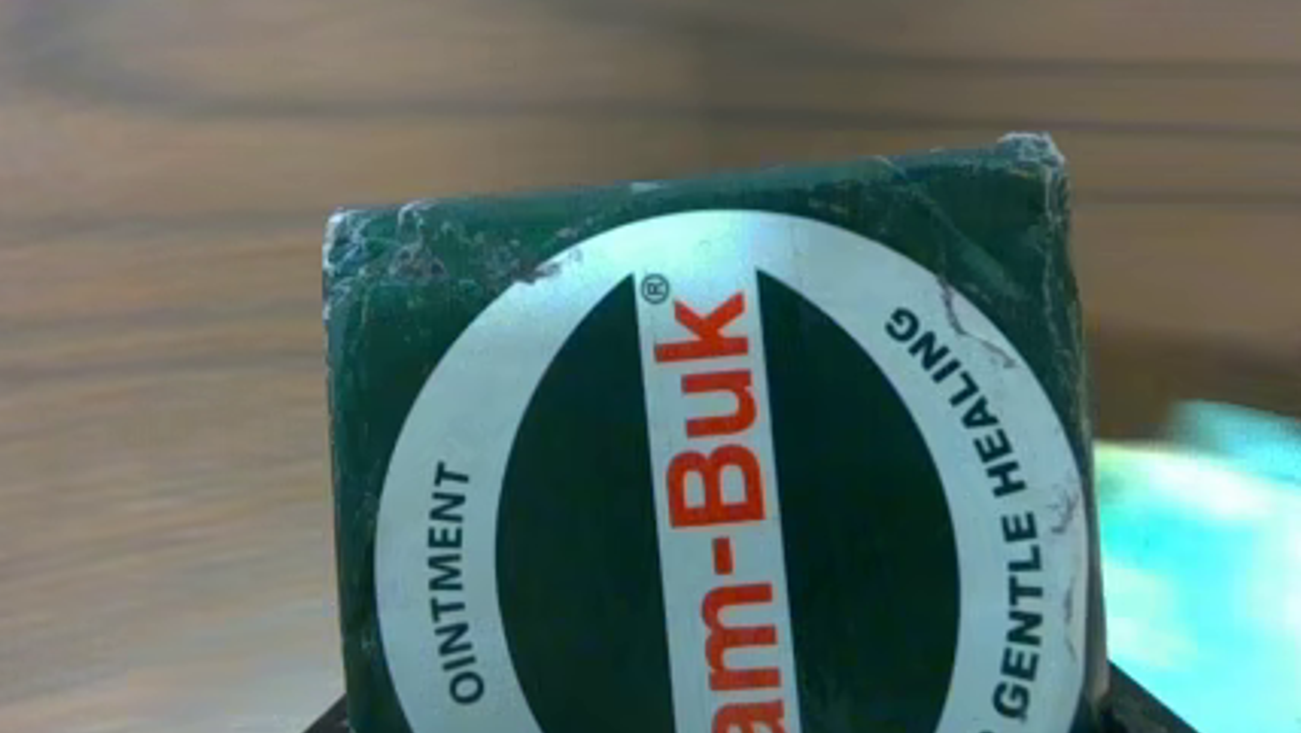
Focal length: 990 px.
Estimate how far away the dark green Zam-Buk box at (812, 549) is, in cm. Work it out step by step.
Actual size ≈ 5.6 cm
Endpoints: (342, 582), (1091, 530)
Size in the image = √((1091 − 342)² + (582 − 530)²) = 751 px
Distance = focal length × actual size / size in the image = 990 × 5.6 / 751 = 7.4 cm
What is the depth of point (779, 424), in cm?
7.3
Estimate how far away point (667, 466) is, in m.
0.07
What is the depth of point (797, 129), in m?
0.20
